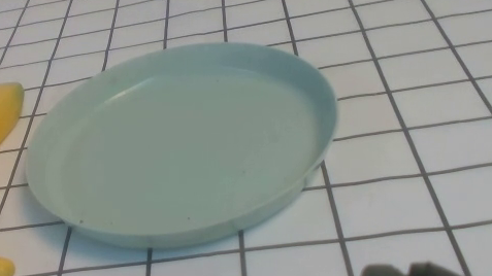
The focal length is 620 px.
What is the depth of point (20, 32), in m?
0.61
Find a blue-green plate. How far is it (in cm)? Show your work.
Position in the image: (185, 143)
Edge pixels: (29, 182), (337, 110)
Span in pixels = sqrt((337 - 29)^2 + (182 - 110)^2) = 316 px
Actual span ≈ 19.4 cm
Depth = focal length * actual span / span in pixels = 620 * 19.4 / 316 = 38.1 cm
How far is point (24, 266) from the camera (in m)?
0.36
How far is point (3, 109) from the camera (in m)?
0.46
